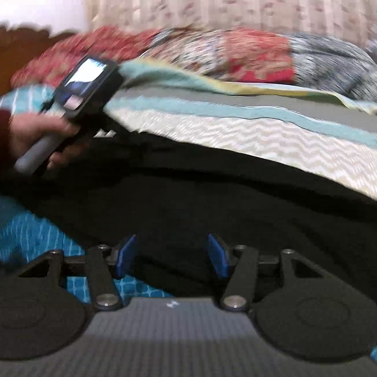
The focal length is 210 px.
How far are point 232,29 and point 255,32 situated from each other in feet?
0.53

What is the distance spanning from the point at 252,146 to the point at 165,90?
460 mm

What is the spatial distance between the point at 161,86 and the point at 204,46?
0.22 m

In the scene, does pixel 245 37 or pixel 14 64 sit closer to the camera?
pixel 245 37

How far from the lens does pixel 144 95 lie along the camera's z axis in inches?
27.52

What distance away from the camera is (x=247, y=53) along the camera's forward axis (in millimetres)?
583

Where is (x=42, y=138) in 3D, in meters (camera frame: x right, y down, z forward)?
(-0.180, -0.063, 0.219)

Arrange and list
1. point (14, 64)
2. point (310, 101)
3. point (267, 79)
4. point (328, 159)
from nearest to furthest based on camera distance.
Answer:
point (328, 159) < point (310, 101) < point (267, 79) < point (14, 64)

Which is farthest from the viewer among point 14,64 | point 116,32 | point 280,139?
point 116,32

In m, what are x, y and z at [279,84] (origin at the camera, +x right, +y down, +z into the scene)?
(0.290, -0.320, 0.577)

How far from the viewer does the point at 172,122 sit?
0.50 m

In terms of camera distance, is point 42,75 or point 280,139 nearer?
point 280,139

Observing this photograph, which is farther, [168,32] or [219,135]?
[168,32]

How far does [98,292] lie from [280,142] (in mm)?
360

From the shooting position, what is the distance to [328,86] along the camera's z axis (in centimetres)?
53.9

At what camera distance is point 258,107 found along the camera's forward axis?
19.38 inches

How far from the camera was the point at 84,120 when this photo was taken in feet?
0.76

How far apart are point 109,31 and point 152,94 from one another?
0.81 meters

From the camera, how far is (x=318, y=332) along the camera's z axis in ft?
0.13

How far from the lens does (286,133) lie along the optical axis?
368 mm

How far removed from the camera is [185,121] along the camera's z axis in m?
0.49

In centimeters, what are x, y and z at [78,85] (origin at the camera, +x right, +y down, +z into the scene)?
(-12.7, -12.2, 21.1)

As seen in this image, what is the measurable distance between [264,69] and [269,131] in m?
0.35
